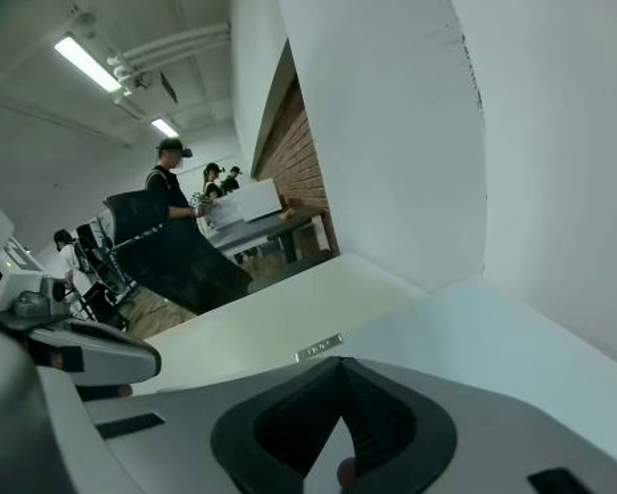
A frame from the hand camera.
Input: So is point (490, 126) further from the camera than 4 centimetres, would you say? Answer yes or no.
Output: Yes
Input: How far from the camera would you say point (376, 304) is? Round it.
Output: Approx. 25 centimetres
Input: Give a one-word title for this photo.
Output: Workshop
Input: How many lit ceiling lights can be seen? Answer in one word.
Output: Two
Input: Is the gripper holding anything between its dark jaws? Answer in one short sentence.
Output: No, the dark jaws do not appear to be holding any object.
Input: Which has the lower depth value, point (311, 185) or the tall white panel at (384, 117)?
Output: The tall white panel at (384, 117)
